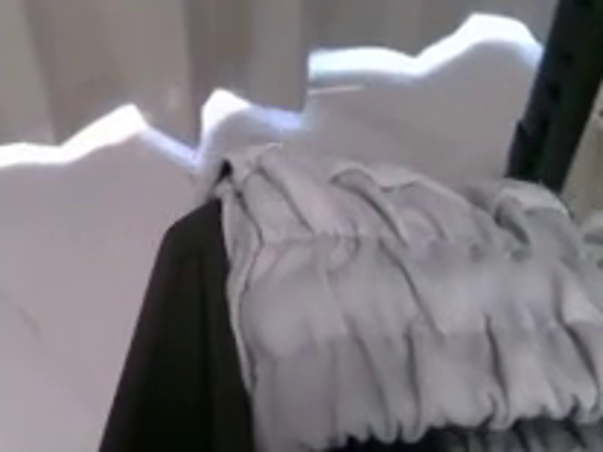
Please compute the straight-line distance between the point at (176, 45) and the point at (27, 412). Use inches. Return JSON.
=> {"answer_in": 20.7}
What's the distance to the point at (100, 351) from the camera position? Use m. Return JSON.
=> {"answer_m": 1.164}
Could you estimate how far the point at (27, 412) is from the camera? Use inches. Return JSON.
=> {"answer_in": 43.6}
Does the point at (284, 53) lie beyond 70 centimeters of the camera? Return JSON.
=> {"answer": true}
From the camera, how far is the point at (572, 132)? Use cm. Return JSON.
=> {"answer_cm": 70.7}
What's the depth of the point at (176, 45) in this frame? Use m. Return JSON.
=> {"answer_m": 1.272}
